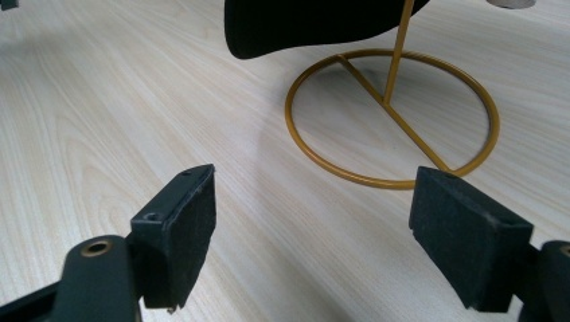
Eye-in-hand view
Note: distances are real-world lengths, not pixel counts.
Say how far the point at [74, 69] is from the point at [243, 46]. A rough figure will do.
=> 10 inches
How far apart are the point at [567, 130] and the point at [260, 24] in real space, point to point? A rough figure will do.
=> 9 inches
Taking depth into account, what's the distance between the point at [516, 263] and the point at [157, 163]? A rough figure will do.
=> 8 inches
